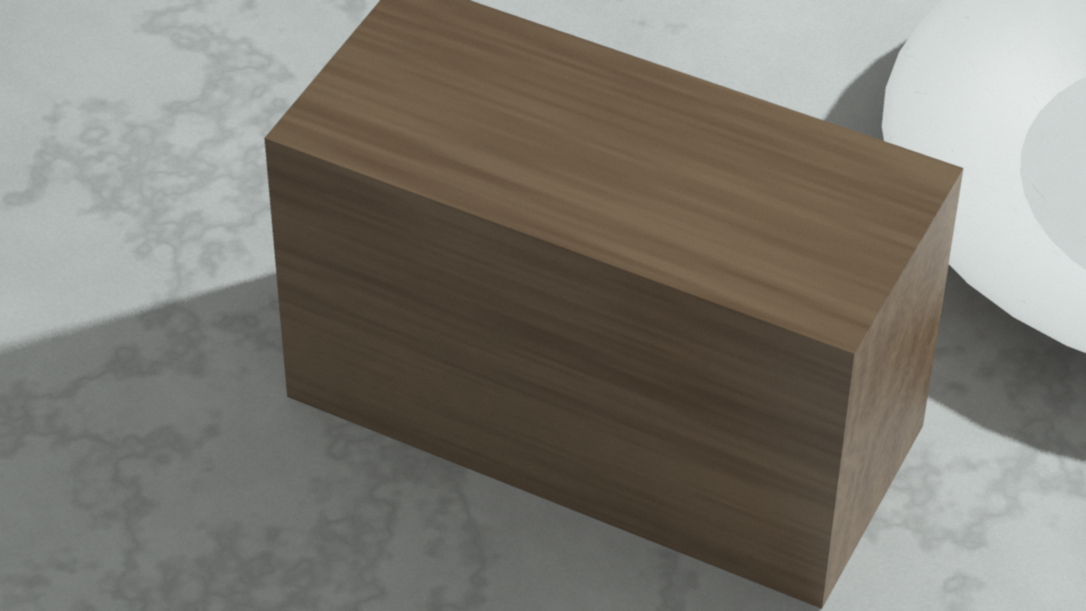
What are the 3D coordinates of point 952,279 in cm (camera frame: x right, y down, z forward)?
(10.1, -0.6, 70.8)

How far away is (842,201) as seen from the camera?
1.990ft

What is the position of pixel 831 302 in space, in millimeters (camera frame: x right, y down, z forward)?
(59, -1, 586)

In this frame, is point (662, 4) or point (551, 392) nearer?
point (551, 392)

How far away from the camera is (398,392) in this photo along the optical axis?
658 mm

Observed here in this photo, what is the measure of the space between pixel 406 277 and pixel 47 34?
0.612 feet

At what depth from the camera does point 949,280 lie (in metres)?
0.708

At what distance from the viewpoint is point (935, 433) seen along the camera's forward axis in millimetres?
674

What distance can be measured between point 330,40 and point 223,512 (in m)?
0.164

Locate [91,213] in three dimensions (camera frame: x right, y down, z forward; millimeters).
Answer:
(-114, -23, 722)

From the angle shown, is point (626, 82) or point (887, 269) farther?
point (626, 82)

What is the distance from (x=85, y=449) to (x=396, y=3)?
127mm

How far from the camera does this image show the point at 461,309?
0.626 metres

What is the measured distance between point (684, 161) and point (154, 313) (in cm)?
15.4

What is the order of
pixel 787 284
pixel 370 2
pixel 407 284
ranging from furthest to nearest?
1. pixel 370 2
2. pixel 407 284
3. pixel 787 284

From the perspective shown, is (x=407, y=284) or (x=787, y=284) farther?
(x=407, y=284)

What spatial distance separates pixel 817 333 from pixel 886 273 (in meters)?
0.023

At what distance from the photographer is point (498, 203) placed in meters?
0.605

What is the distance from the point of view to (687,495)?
0.633 m

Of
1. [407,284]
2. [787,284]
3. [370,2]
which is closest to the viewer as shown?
[787,284]

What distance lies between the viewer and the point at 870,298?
23.11 inches

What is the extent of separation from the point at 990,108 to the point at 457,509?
0.607ft

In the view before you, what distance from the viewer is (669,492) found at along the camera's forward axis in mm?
635
